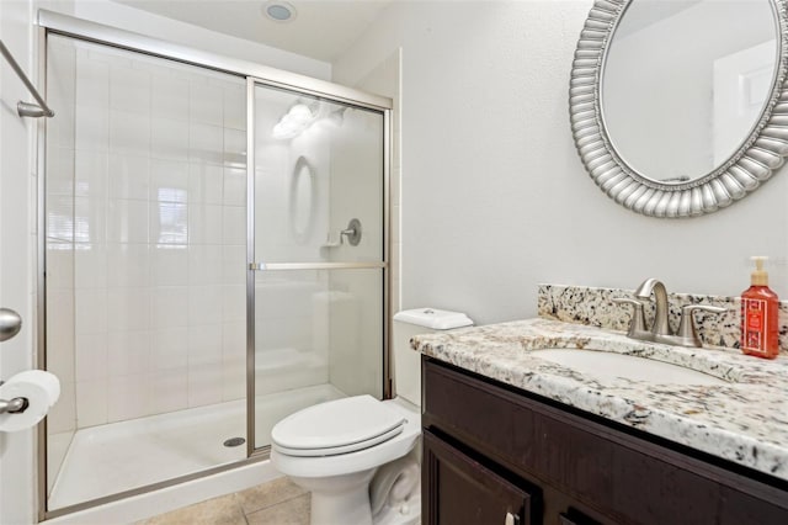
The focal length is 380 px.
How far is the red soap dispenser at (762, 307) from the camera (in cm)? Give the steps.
Endpoints: (759, 256), (759, 357)
True size ~ 19.8 cm
Apparent size = 357 - 256 = 101 px
Depth = focal length * true size / apparent size = 380 * 19.8 / 101 = 74.5 cm
